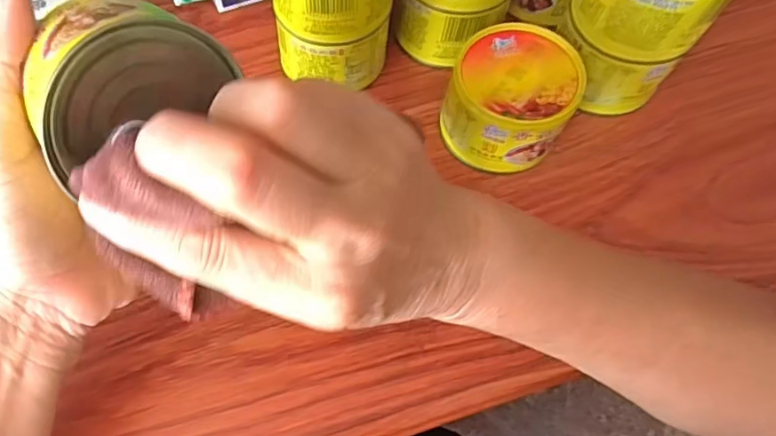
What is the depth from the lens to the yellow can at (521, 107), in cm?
32.2
